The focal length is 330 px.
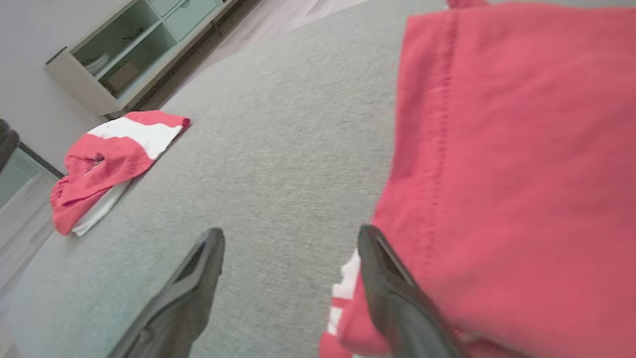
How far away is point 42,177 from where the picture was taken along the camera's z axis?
213.7cm

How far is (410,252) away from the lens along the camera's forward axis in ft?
0.32

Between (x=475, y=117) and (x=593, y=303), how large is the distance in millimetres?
56

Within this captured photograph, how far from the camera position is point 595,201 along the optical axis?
0.261 feet

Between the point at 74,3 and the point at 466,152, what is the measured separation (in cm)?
238.3

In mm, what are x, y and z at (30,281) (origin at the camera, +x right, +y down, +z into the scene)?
(-322, 113, 329)

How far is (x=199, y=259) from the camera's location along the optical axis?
9.0cm

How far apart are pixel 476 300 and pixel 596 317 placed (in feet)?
0.08

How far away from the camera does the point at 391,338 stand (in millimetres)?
76

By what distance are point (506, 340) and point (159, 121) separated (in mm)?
408

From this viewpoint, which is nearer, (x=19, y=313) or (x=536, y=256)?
(x=536, y=256)

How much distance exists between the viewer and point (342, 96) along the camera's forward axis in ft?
0.75

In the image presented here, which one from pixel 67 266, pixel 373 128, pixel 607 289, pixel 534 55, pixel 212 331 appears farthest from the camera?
pixel 67 266

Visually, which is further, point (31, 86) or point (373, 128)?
point (31, 86)

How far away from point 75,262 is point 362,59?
12.31 inches

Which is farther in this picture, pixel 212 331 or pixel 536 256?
pixel 212 331

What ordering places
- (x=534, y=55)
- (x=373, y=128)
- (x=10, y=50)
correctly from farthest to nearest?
(x=10, y=50) → (x=373, y=128) → (x=534, y=55)

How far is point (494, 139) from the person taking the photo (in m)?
0.10

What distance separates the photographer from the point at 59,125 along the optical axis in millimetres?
1761

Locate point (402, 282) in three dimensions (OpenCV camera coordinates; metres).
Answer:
(0.021, 0.025, 0.081)

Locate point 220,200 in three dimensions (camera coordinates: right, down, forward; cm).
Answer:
(-6.6, 1.5, 22.1)

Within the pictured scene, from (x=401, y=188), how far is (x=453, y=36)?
0.181 feet

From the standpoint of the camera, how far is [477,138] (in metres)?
0.10
